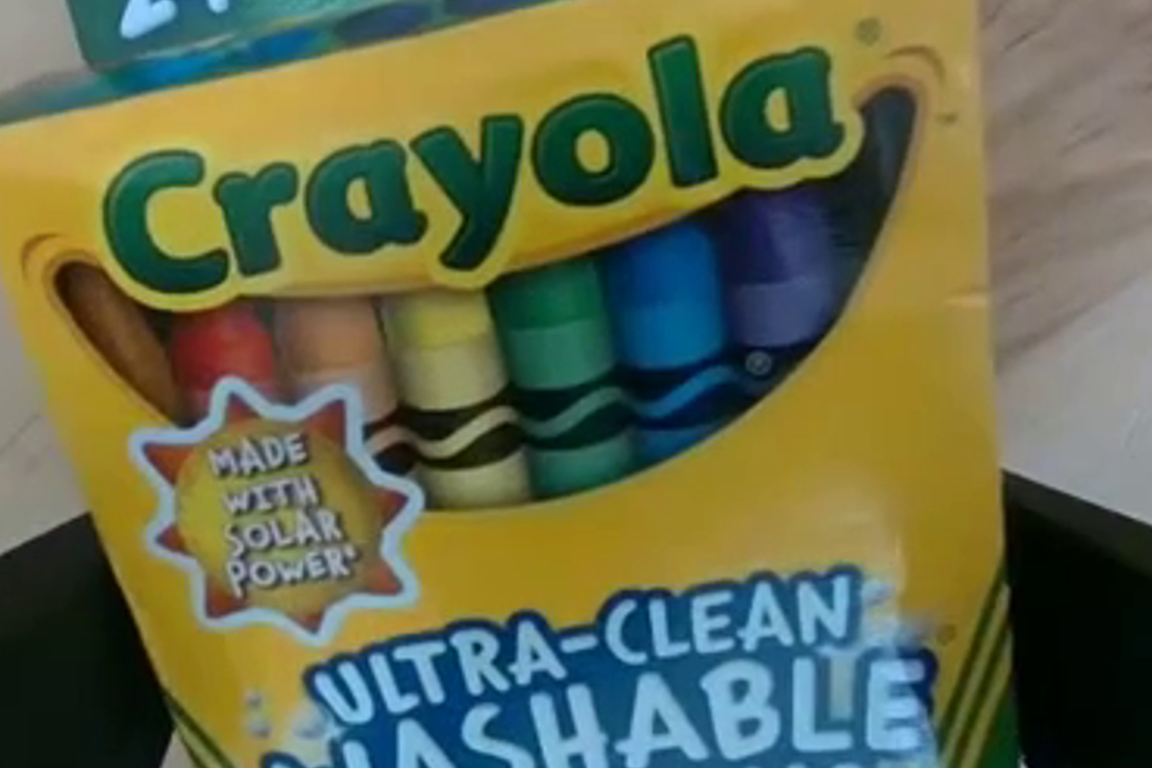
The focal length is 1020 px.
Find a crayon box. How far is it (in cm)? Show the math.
Pixel: (488, 254)
Endpoints: (64, 438), (989, 387)
Span in pixels = √((989 - 64)² + (438 - 387)²) = 926 px
Actual span ≈ 6.6 cm
Distance from the camera = focal length · actual span / span in pixels = 1020 · 6.6 / 926 = 7.3 cm
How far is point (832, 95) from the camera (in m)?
0.07
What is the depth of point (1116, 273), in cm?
10.3
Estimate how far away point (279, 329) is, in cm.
7.0
